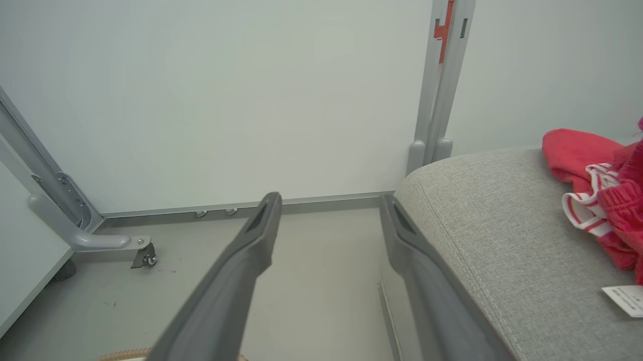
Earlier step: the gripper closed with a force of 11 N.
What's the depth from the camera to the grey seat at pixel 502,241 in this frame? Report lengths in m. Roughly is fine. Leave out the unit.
0.23

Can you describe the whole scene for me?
White panels with grey metal frames stand at the back and on the left, above a plain light-grey floor. On the right is a grey fabric-covered surface with red cloth with white trim lying on it and a white tag near the edge. Two dark gripper fingers extend up from the bottom of the view.

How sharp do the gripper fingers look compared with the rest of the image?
Somewhat blurry

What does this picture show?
Two dark gripper fingers reach into a view of a grey padded surface with red fabric on it, beside white panels and a pale floor.

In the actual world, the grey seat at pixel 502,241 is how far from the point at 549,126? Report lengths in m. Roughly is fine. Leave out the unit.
0.59

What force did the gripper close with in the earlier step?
The gripper closed with a force of 11 N.

